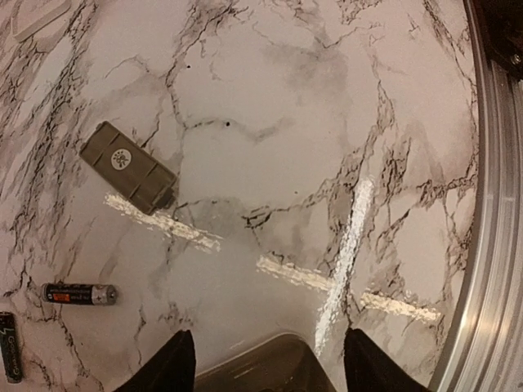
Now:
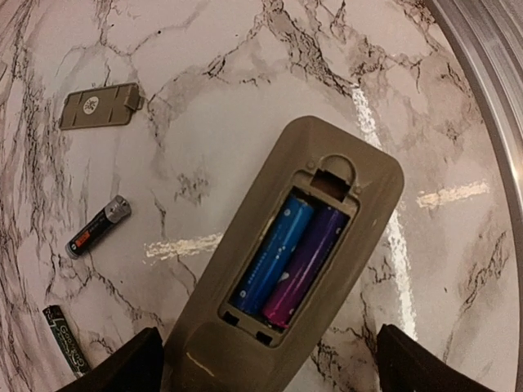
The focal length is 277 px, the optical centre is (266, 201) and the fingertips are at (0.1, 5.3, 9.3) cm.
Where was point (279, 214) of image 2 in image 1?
out of view
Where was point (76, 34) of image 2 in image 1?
[148, 44]
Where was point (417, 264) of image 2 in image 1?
out of view
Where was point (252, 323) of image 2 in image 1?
out of view
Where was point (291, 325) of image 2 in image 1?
out of view
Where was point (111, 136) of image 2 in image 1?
[126, 214]
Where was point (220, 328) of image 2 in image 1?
out of view
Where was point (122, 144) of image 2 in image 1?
[133, 233]
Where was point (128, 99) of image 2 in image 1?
[159, 198]
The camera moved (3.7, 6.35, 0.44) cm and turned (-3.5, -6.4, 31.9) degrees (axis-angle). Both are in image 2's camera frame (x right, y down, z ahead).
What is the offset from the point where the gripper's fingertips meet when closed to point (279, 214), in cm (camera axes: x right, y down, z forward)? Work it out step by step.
Same point in image 1: out of view, so can't triangulate
Depth by eye ~ 9.0 cm
Right of the camera = (x - centre x) * depth / focal length = (279 - 266) * 9.0 / 277 = 0.4 cm
Down from the camera = (y - centre y) * depth / focal length = (214 - 201) * 9.0 / 277 = 0.4 cm
From the fingertips = (right, down, depth) - fingertips = (0.4, 0.4, 9.0) - (0.1, 5.3, 9.3) = (0.3, -4.9, -0.3) cm
Between the fingers? no
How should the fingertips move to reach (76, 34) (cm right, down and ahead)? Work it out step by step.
Same point in image 1: (148, 44)
Lens distortion: too large to triangulate
Depth by eye ~ 14.3 cm
Right of the camera ~ -13.9 cm
Down from the camera ~ -12.2 cm
From the fingertips = (right, down, depth) - fingertips = (-13.9, -12.2, 14.3) - (0.1, 5.3, 9.3) = (-14.0, -17.5, 5.0) cm
Between the fingers? no
